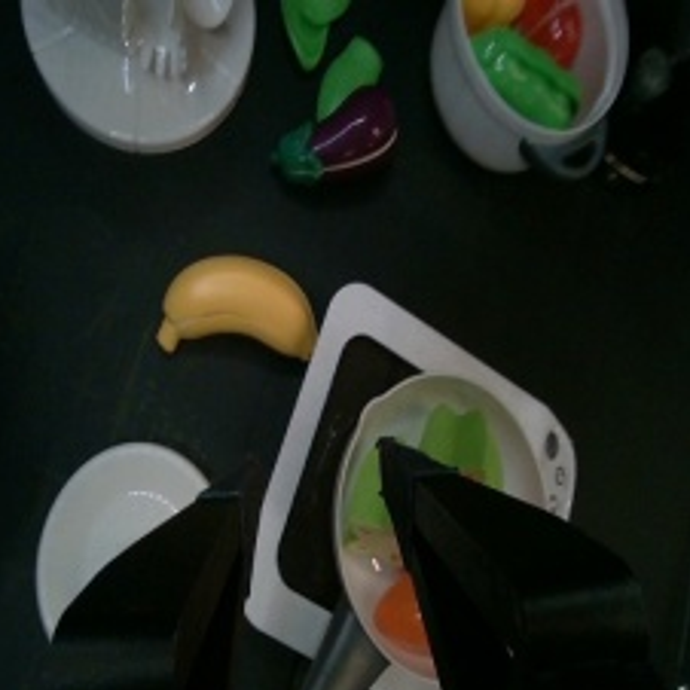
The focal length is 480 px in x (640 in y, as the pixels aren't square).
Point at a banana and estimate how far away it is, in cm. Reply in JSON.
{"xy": [239, 297], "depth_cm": 26.1}
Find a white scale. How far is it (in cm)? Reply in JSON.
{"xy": [346, 383], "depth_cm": 26.5}
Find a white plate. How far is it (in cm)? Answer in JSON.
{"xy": [135, 62], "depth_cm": 27.6}
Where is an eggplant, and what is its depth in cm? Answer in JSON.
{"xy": [346, 138], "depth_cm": 27.8}
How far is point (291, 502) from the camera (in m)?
0.25
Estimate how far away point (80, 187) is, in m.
0.28
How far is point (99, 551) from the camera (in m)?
0.26
